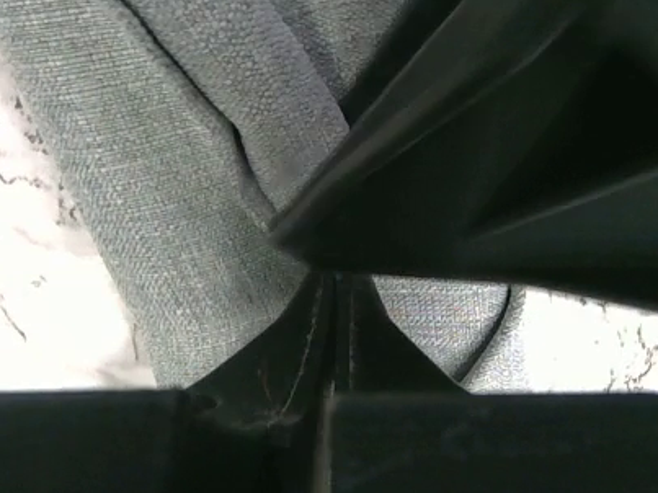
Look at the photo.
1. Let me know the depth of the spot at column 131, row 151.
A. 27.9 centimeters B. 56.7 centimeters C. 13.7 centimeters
C. 13.7 centimeters
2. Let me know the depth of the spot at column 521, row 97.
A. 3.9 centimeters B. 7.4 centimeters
B. 7.4 centimeters
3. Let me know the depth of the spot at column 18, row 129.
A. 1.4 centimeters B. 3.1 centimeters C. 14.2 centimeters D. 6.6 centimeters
C. 14.2 centimeters
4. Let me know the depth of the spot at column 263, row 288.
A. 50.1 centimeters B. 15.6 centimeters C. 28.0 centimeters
B. 15.6 centimeters
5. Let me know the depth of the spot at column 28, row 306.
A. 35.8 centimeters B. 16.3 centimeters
B. 16.3 centimeters
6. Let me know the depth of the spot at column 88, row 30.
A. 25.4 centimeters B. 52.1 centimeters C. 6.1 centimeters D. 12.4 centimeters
D. 12.4 centimeters
